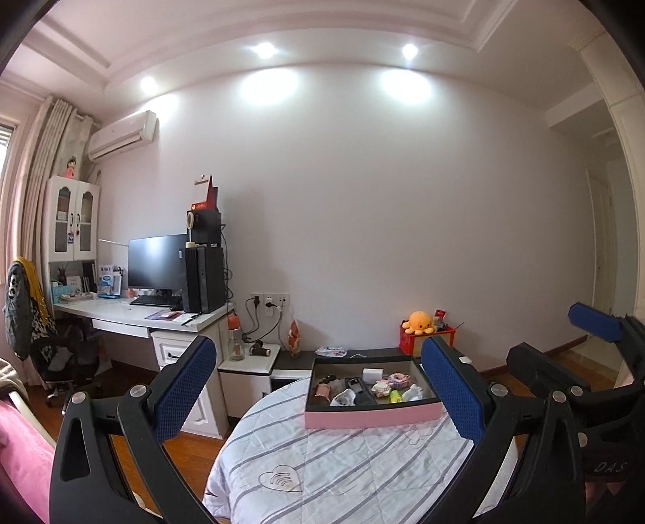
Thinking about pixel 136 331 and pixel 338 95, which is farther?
pixel 338 95

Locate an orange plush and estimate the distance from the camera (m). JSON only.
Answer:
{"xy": [419, 321], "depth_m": 1.359}

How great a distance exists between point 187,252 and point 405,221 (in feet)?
4.351

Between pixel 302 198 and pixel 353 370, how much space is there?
3.819 ft

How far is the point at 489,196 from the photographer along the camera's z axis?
150.1 cm

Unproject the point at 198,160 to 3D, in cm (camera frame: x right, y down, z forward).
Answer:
(-85.7, -76.5, 155.4)

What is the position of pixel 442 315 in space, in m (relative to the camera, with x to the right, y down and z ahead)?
(0.852, 0.337, 1.510)

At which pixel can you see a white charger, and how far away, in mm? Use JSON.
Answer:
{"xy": [372, 374], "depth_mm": 575}

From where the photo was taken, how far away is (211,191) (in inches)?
52.88

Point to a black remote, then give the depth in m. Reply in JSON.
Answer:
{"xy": [360, 390], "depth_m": 0.509}

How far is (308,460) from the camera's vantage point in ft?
1.061

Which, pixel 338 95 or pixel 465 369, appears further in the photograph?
pixel 338 95

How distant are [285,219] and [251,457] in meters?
1.376

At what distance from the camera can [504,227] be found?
1.503 meters

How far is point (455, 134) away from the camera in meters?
1.492

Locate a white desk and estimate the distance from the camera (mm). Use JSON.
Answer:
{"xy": [111, 310], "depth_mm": 1216}

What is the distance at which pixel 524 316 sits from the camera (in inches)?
59.85

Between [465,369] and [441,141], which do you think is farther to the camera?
[441,141]

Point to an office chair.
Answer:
[48, 355]

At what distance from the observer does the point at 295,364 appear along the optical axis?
137.3 centimetres

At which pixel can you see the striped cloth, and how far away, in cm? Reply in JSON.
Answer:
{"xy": [343, 464], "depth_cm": 31.0}

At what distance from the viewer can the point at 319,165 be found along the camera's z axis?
1.529m

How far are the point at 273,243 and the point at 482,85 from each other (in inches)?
93.36
